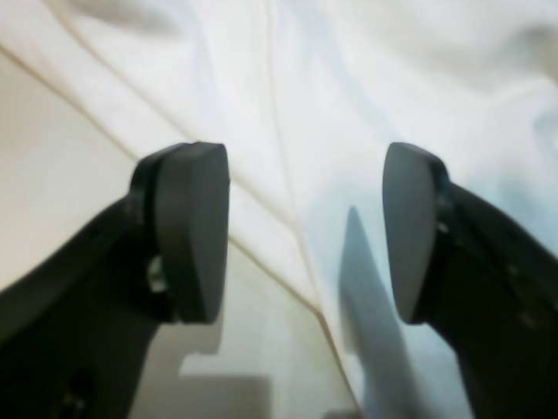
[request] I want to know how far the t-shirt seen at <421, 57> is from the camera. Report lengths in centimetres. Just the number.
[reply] 18.0
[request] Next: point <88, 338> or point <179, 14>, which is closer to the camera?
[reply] point <88, 338>
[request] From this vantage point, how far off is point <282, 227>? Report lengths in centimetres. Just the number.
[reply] 17.6
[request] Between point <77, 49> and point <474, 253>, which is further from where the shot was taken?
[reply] point <77, 49>
